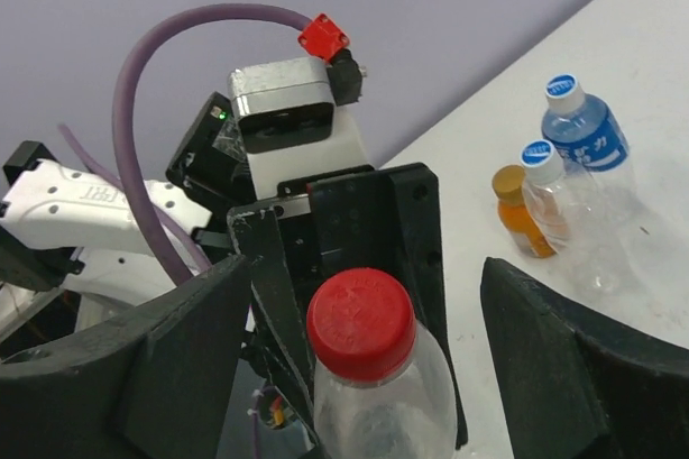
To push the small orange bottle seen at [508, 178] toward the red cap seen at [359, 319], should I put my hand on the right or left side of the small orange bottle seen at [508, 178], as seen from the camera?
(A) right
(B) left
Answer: (A) right
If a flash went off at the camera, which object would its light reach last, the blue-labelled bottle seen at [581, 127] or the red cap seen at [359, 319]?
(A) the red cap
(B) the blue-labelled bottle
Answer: (B) the blue-labelled bottle
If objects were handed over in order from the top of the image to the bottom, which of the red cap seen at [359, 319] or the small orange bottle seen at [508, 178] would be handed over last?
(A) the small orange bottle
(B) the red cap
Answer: (B) the red cap
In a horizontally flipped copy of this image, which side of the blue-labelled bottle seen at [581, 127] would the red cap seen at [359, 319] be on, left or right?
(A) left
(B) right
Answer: (B) right
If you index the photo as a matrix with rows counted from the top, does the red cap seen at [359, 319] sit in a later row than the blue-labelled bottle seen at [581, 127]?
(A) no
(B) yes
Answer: (B) yes
